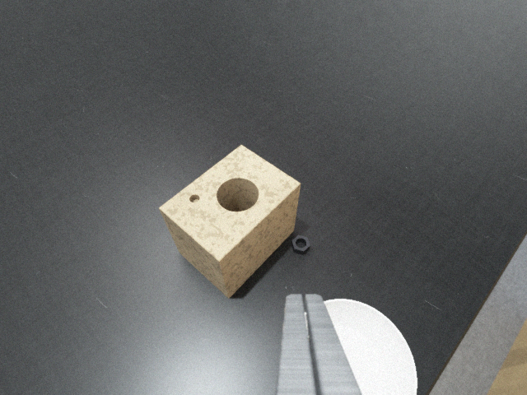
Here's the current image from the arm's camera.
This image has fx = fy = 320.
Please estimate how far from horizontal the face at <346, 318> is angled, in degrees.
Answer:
54
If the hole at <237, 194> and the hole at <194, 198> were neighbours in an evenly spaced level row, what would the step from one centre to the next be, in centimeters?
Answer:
2.8
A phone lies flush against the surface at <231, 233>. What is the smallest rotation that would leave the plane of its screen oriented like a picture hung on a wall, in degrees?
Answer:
90
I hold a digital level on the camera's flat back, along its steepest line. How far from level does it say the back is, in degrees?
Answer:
36
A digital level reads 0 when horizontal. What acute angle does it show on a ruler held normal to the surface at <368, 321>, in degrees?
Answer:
31
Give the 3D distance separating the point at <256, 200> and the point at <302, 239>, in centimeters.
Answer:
5.6
